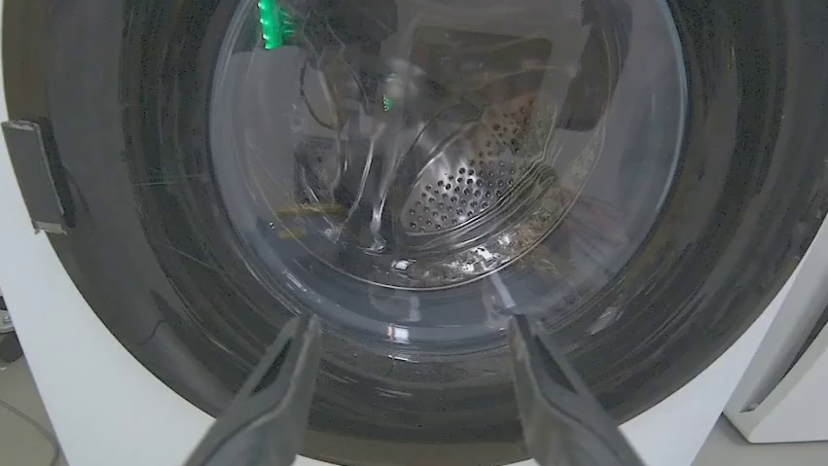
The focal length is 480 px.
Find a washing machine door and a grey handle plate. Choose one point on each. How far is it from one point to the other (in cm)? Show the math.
Washing machine door: at (126, 256), depth ~ 28.7 cm
Grey handle plate: at (35, 176), depth ~ 24.9 cm
Difference across the image ~ 4.9 cm
Depth difference = 28.7 - 24.9 = 3.8 cm
Straight-line distance = sqrt(difference across the image**2 + depth difference**2) = sqrt(4.9**2 + 3.8**2) = 6.2 cm
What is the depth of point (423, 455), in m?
0.39
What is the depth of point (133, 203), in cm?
27.8
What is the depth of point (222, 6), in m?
0.26
